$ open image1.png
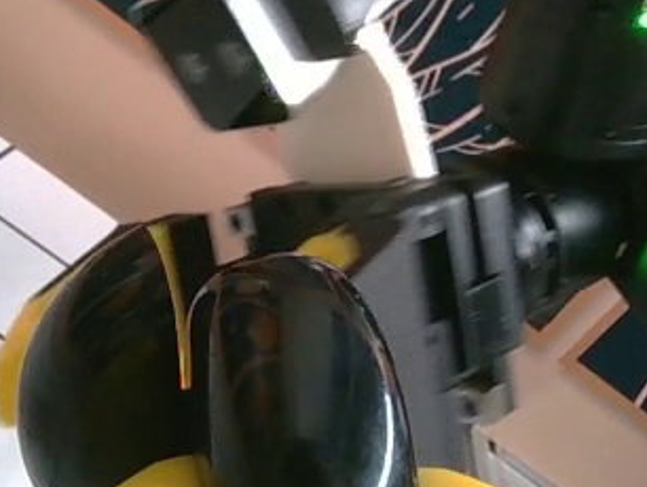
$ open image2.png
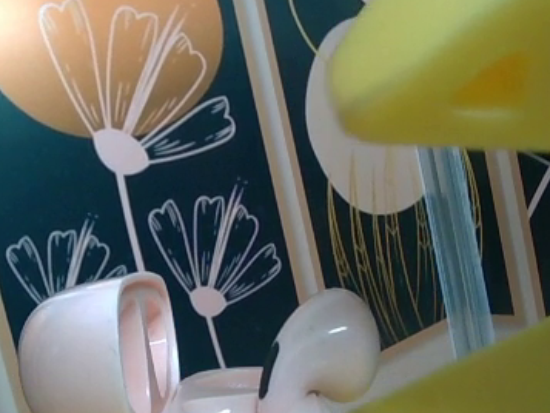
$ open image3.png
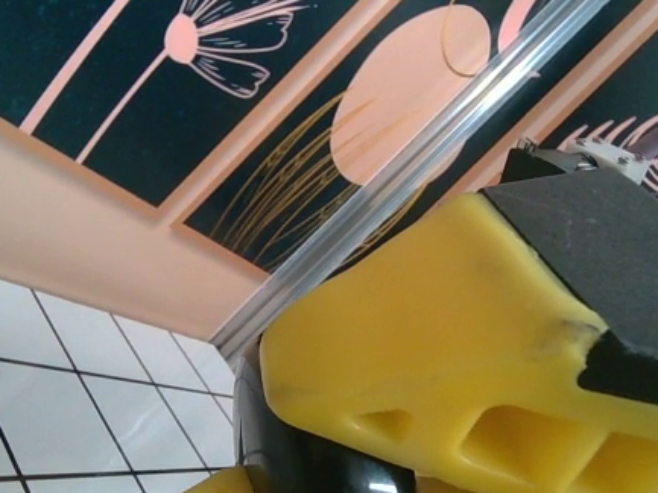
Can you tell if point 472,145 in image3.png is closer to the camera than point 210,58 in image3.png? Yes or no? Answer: no
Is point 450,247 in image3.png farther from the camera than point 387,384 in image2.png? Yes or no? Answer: no
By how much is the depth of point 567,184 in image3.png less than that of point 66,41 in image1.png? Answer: 58.2 cm
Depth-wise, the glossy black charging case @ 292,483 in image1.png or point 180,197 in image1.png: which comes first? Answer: the glossy black charging case @ 292,483 in image1.png
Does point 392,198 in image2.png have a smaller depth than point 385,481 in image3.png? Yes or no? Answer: no
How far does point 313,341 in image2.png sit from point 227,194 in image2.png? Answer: 56.3 cm
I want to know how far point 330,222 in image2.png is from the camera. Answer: 72.7 cm
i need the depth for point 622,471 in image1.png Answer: 78.4 cm
